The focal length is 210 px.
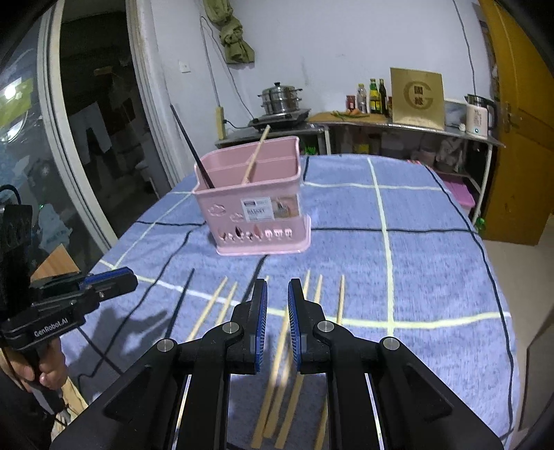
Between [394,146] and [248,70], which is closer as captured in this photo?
[394,146]

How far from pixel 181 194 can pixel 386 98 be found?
4.572ft

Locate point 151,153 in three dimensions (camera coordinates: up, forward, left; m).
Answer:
(0.724, 1.611, 1.133)

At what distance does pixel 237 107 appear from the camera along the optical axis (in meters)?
1.439

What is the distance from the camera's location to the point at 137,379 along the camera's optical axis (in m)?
0.045

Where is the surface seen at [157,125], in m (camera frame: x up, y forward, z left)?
(0.657, 1.040, 0.728)

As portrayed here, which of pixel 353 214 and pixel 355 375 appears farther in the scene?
pixel 353 214

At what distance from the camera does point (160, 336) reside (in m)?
0.217

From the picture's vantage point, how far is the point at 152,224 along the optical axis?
0.464 meters

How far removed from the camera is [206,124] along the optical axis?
121.7 cm

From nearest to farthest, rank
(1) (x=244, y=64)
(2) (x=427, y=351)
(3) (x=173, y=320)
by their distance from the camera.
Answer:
(2) (x=427, y=351)
(3) (x=173, y=320)
(1) (x=244, y=64)

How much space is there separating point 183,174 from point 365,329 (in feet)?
4.323

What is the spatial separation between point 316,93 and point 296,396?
1.666m

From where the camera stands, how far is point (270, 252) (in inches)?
11.99

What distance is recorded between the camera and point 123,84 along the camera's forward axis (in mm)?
1765

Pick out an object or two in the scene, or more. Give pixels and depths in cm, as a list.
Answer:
- steamer pot (280, 99): 115.6 cm
- pink utensil holder (255, 204): 26.5 cm

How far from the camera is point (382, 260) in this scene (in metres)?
0.247

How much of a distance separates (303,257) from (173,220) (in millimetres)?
327
